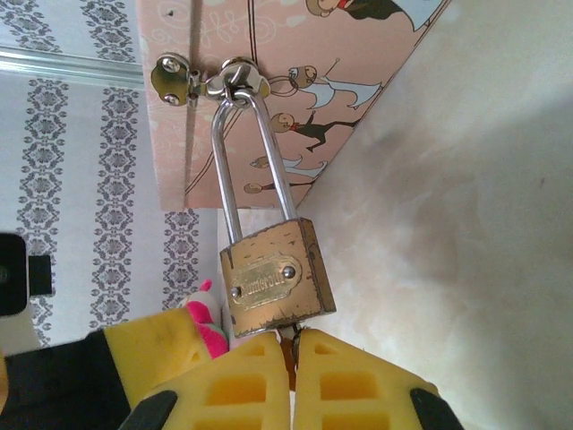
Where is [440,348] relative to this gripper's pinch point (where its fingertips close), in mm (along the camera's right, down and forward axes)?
(44, 2, 9)

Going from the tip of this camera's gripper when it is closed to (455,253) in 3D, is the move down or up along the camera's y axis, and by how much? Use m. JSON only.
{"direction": "up", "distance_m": 0.026}

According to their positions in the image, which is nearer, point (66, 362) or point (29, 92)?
point (66, 362)

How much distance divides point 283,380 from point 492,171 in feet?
0.227

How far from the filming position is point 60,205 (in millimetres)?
686

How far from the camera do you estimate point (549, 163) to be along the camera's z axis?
0.073 meters

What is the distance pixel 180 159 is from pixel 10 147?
71.4cm

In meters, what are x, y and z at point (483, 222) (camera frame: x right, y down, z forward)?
(0.050, 0.001, 0.089)

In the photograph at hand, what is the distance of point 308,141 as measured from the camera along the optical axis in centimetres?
16.2

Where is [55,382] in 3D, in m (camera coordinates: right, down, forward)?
(-0.106, 0.075, 0.159)

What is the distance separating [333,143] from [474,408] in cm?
11.7

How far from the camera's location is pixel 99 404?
0.168 m

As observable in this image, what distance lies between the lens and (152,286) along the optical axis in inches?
28.12

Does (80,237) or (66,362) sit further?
(80,237)

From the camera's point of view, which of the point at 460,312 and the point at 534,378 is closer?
the point at 534,378

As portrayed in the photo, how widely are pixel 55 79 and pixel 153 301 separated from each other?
49.8 cm

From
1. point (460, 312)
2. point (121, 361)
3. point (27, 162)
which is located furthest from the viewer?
point (27, 162)

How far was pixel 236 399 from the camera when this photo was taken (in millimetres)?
72

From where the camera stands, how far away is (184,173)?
17.7 centimetres

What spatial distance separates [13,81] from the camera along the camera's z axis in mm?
691

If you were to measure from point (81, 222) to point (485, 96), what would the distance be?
75.9 cm

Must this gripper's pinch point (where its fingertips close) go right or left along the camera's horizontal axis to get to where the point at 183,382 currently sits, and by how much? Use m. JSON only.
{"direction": "left", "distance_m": 0.020}

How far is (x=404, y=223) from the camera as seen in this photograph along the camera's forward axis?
0.120 meters

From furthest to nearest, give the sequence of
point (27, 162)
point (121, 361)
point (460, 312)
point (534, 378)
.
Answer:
point (27, 162) → point (121, 361) → point (460, 312) → point (534, 378)

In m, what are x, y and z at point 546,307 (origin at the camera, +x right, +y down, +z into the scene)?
(0.054, 0.019, 0.073)

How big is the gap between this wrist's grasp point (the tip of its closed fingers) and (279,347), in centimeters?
1.4

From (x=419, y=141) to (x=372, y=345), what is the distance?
7.9 cm
